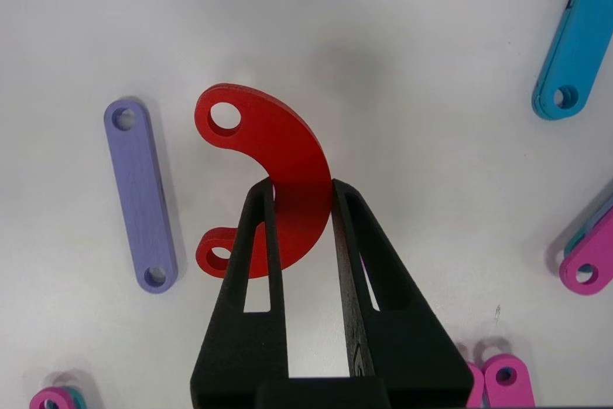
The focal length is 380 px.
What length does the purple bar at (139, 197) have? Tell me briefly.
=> Best guess, 88 mm.
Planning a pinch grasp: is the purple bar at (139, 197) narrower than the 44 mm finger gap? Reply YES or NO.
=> YES.
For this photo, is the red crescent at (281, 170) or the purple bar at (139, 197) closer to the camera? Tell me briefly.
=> Looks like the red crescent.
